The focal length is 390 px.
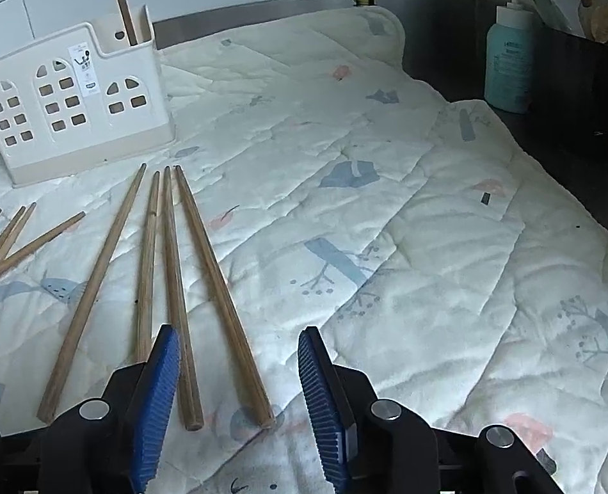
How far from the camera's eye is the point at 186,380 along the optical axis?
15.6 cm

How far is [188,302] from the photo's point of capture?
0.198 m

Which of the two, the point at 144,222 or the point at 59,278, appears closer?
the point at 59,278

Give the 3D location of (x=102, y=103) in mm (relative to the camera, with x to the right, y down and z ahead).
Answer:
(-185, -136, 318)

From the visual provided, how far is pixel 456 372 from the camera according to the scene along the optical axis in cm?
15.4

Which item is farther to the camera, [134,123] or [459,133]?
[134,123]

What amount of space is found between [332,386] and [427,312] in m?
0.104

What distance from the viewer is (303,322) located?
184 millimetres

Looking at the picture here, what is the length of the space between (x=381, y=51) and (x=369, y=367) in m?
0.454

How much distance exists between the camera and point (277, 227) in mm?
242

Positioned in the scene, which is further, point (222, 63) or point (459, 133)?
point (222, 63)

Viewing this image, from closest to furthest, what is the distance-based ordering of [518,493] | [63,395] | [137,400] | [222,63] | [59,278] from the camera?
[518,493], [137,400], [63,395], [59,278], [222,63]

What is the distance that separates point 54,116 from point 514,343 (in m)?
0.403

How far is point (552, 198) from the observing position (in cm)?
24.8

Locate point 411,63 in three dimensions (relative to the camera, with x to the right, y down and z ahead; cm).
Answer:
(16.0, -25.4, 50.2)

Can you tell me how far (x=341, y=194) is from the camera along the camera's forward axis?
0.870 feet

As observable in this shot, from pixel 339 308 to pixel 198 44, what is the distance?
0.401m

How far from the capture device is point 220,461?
5.17 inches

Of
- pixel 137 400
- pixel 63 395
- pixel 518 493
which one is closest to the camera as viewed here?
pixel 518 493

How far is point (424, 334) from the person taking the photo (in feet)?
0.561

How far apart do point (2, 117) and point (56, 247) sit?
182mm

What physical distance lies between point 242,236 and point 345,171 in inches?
3.85

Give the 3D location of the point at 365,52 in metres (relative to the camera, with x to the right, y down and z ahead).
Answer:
(0.091, -0.256, 0.478)
